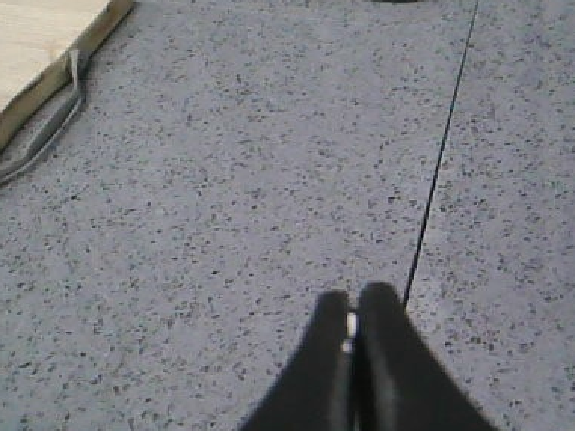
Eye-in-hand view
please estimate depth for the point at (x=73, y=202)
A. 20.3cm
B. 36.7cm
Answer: B. 36.7cm
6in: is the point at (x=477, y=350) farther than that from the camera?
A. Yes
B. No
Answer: A. Yes
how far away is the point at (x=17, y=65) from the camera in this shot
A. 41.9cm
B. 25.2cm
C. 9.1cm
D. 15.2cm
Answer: A. 41.9cm
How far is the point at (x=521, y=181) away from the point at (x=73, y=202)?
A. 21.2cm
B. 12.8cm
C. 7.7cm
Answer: A. 21.2cm
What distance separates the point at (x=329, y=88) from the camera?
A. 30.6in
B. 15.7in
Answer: B. 15.7in
